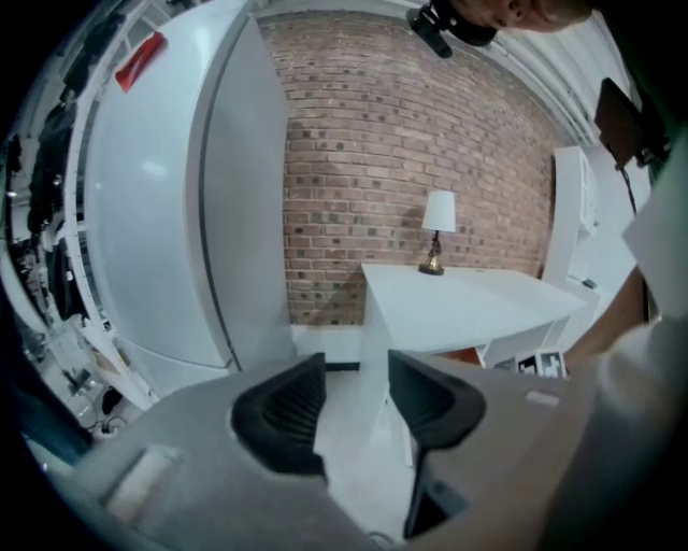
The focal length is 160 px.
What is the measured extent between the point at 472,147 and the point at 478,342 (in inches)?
40.78

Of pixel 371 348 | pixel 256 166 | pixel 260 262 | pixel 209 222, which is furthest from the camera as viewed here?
pixel 371 348

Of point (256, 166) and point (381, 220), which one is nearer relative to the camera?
point (256, 166)

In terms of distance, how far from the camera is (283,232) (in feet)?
2.417

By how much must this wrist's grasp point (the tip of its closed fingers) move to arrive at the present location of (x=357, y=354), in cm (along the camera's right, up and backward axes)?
(1.7, -47.0, -83.8)

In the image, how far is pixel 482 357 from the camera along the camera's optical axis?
15.45 inches

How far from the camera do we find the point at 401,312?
1.353ft

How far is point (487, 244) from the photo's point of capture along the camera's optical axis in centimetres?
88.1

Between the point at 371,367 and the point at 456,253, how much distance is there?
30.68 inches

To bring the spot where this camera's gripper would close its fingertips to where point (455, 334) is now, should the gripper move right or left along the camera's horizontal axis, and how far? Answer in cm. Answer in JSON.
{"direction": "right", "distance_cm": 23.2}

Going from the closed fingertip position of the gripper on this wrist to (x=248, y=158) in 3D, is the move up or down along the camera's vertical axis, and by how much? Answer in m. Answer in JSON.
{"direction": "up", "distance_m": 0.335}

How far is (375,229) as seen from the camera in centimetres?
78.1

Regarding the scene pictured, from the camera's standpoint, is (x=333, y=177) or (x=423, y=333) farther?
(x=333, y=177)

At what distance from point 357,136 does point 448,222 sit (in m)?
0.574

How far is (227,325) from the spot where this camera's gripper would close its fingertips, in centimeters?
32.5

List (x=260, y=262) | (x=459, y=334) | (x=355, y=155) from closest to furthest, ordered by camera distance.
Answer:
(x=459, y=334) < (x=260, y=262) < (x=355, y=155)

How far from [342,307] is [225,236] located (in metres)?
0.698

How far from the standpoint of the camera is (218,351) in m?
0.241

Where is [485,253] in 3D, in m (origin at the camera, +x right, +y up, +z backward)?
(0.866, 0.113, -0.897)

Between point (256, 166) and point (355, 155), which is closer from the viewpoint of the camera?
point (256, 166)

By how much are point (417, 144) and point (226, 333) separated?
1.038 metres

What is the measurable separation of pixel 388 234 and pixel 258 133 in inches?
26.22

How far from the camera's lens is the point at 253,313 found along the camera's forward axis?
0.406 metres

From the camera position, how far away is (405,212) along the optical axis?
77.1 centimetres

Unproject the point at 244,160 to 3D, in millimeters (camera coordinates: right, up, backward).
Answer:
(-261, 263, -303)

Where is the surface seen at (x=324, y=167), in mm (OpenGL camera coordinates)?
(-135, 475, -669)

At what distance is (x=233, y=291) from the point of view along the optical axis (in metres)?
0.313
